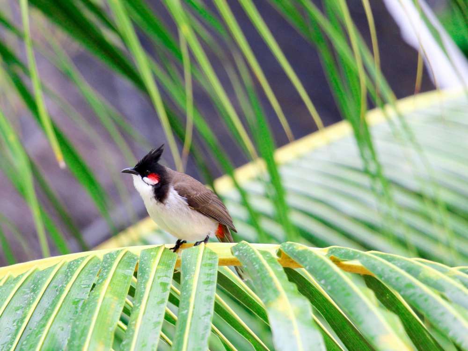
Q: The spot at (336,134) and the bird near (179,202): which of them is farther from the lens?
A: The spot at (336,134).
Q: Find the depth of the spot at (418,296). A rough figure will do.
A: 57cm.
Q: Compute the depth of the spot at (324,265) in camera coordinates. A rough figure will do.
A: 60cm.
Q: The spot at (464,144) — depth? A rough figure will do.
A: 108cm.
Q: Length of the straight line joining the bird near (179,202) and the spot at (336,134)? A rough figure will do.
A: 30cm.
